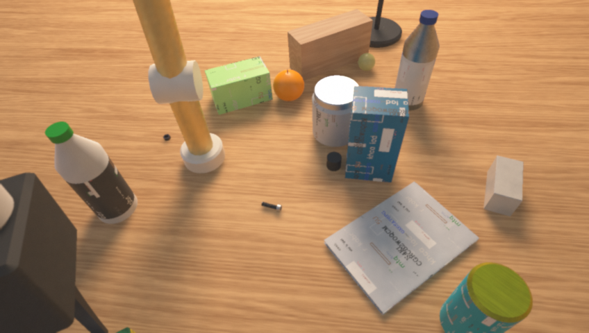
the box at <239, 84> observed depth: 28.7 inches
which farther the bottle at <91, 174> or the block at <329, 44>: the block
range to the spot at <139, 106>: 31.4 inches
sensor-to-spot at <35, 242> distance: 7.1 inches
